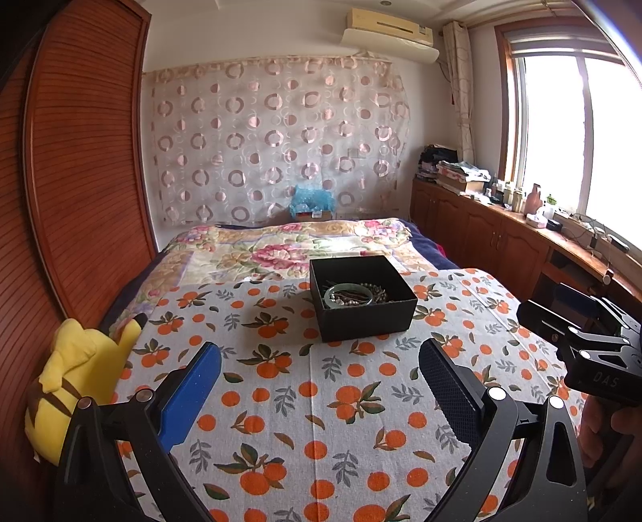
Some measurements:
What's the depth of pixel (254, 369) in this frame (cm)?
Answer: 27.6 cm
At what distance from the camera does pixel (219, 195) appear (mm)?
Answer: 1939 mm
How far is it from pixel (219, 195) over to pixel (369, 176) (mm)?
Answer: 1338 mm
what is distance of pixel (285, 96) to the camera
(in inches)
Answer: 64.0 in
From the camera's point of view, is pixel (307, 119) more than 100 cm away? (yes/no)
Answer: yes
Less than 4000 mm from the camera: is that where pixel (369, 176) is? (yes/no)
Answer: yes
